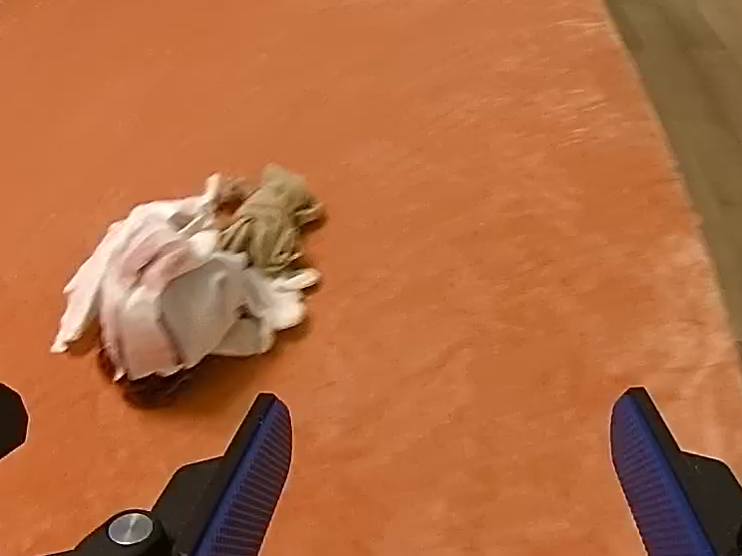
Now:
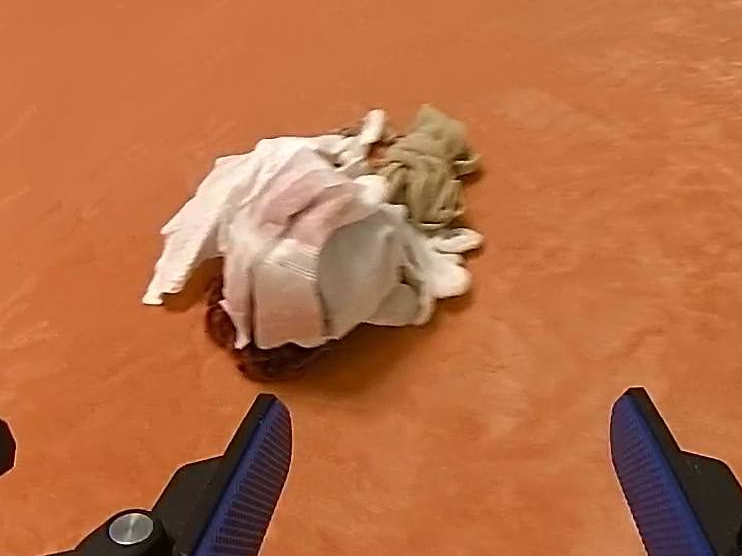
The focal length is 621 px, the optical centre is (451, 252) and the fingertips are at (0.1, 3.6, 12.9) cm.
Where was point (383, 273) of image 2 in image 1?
[220, 312]
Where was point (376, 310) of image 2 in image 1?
[220, 343]
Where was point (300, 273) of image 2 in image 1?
[147, 315]
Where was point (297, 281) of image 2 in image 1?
[146, 322]
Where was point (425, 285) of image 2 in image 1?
[265, 319]
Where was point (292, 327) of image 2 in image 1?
[150, 360]
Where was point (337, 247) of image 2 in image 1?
[177, 292]
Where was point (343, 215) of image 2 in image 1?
[179, 265]
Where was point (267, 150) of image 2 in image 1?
[137, 215]
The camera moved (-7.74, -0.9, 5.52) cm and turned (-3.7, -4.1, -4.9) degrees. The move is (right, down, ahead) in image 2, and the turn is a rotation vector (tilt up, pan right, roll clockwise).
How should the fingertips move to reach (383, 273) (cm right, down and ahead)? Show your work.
Same point in image 1: (220, 312)
Lens distortion: too large to triangulate
Depth ≈ 30.0 cm
Right of the camera = (x − centre x) × depth / focal length = (383 − 451) × 30.0 / 621 = -3.3 cm
Down from the camera = (y − centre y) × depth / focal length = (273 − 252) × 30.0 / 621 = 1.0 cm
Offset = (right, down, depth) − fingertips = (-3.3, 1.0, 30.0) − (0.1, 3.6, 12.9) = (-3.4, -2.6, 17.1) cm
If I closed now, would that point be between the fingertips? no
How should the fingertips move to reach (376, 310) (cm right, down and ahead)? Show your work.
Same point in image 1: (220, 343)
Lens distortion: too large to triangulate
Depth ≈ 32.0 cm
Right of the camera = (x − centre x) × depth / focal length = (376 − 451) × 32.0 / 621 = -3.9 cm
Down from the camera = (y − centre y) × depth / focal length = (310 − 252) × 32.0 / 621 = 3.0 cm
Offset = (right, down, depth) − fingertips = (-3.9, 3.0, 32.0) − (0.1, 3.6, 12.9) = (-4.0, -0.6, 19.1) cm
If I closed now, would that point be between the fingertips? no
